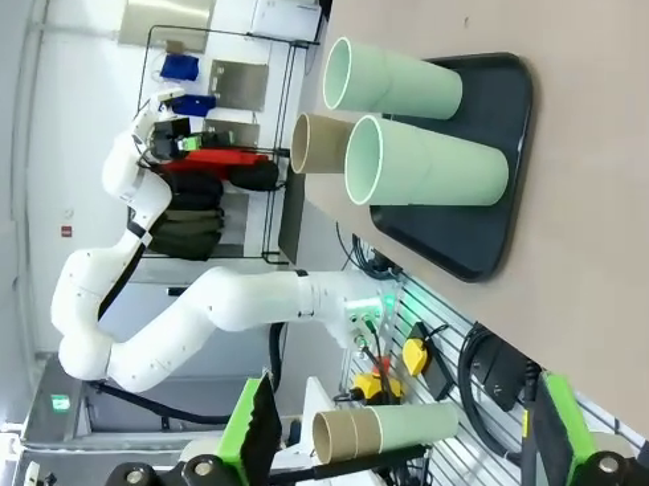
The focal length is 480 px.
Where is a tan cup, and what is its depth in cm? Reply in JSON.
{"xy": [319, 137], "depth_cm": 61.9}
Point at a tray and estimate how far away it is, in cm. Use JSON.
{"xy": [464, 241], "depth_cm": 57.4}
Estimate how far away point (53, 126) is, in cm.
335.3
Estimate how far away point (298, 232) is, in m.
4.022
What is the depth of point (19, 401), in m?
3.465
